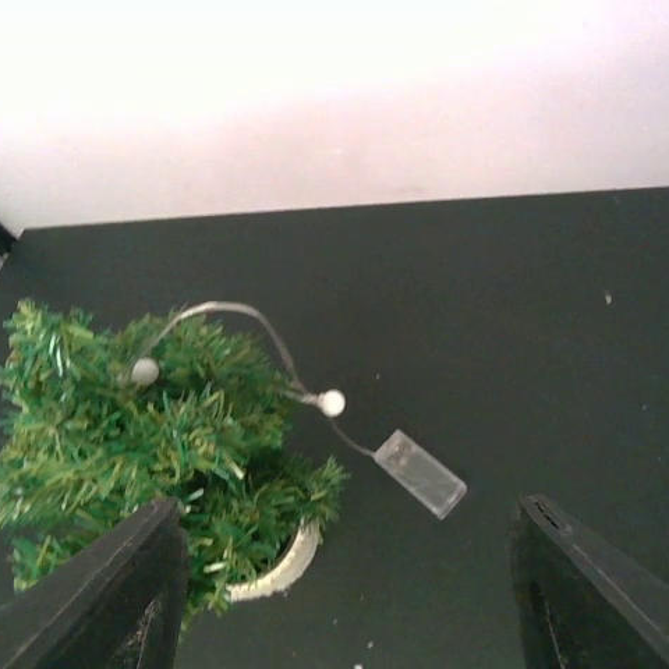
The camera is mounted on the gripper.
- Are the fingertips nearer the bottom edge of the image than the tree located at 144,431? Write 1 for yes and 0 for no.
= 1
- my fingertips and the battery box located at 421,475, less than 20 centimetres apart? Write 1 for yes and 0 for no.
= 0
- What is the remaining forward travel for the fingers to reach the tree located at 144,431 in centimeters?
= 14.4
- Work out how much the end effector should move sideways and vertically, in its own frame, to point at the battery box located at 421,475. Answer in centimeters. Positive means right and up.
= 6.7, -23.1
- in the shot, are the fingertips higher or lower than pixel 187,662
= higher
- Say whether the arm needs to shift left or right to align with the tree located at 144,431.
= left
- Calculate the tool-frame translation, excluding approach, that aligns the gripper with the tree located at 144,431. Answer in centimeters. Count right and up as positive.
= -9.6, -8.5
